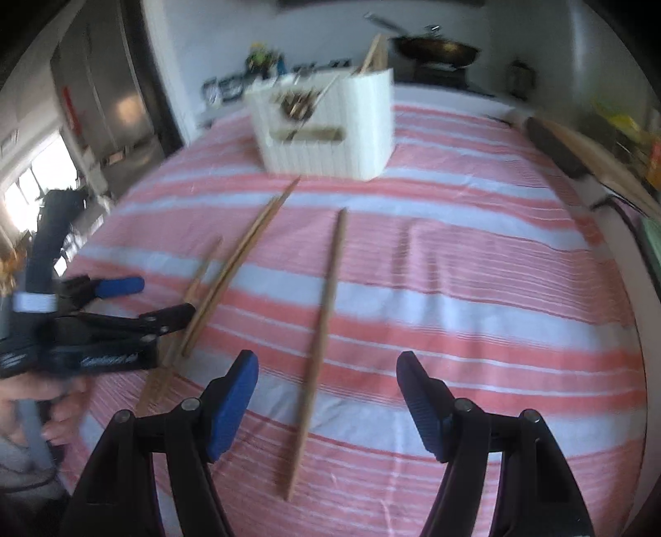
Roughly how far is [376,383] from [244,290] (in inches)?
4.73

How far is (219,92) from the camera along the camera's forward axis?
0.678 meters

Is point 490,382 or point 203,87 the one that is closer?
point 490,382

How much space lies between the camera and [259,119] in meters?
0.244

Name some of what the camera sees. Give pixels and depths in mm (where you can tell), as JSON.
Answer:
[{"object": "wooden board", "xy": [599, 161]}, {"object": "lone chopstick", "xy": [322, 331], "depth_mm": 162}, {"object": "fridge", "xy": [103, 99]}, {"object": "wok", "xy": [433, 48]}]

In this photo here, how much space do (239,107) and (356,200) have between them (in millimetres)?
693

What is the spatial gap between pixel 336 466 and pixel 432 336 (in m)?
0.096

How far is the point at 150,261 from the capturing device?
9.51 inches

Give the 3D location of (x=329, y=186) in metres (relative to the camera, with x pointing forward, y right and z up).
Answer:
(0.270, 0.003, 0.112)

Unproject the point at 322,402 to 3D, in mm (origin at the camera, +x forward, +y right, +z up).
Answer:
(134, -2, -66)

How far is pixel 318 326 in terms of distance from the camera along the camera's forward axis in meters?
0.165

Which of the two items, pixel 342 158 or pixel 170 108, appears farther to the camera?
pixel 170 108

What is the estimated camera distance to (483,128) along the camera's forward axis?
15.10 inches

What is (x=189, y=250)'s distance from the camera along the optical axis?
0.238 meters

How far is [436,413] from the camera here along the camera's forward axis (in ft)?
0.228

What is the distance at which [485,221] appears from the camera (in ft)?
0.677

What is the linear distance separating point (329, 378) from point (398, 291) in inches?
3.03

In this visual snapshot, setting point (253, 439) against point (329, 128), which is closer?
point (253, 439)
